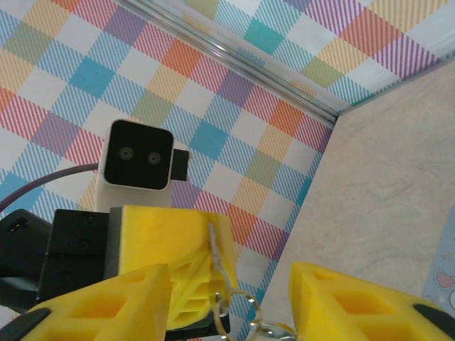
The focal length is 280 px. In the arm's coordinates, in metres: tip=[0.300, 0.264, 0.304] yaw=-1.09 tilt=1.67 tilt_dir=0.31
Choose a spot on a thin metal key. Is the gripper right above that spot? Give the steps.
Thin metal key: pixel (215, 250)
Where the gripper would land: (228, 276)
Gap right in the image ≈ 0.002 m
Gap up in the image ≈ 0.008 m
Image right, in the arm's axes = (cos(yaw), sin(yaw)) = (cos(-1.09), sin(-1.09)) = (0.462, -0.887)
Image up, in the arm's axes = (-sin(yaw), cos(yaw)) = (0.887, 0.462)
Move = gap right × image right + gap up × image up = 0.002 × (0.462, -0.887) + 0.008 × (0.887, 0.462) = (0.008, 0.002) m
Target = tip + move = (0.300, 0.264) + (0.008, 0.002) = (0.308, 0.266) m
Length of the move = √(0.008² + 0.002²) = 0.008 m
Lined up (within 0.02 m)? 0.008 < 0.02, so yes
